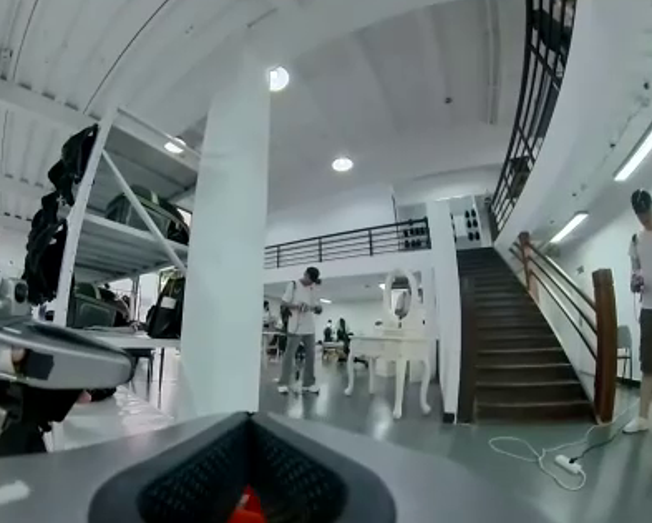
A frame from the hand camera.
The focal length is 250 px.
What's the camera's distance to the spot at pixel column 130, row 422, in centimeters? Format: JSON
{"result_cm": 76.1}
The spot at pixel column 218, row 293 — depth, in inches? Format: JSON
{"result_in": 32.4}
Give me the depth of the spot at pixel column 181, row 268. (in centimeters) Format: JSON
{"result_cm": 92.0}
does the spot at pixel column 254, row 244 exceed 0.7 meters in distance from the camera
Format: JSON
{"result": true}
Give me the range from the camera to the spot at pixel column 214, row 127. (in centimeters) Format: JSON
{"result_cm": 107.4}
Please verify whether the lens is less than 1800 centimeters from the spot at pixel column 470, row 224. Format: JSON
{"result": true}
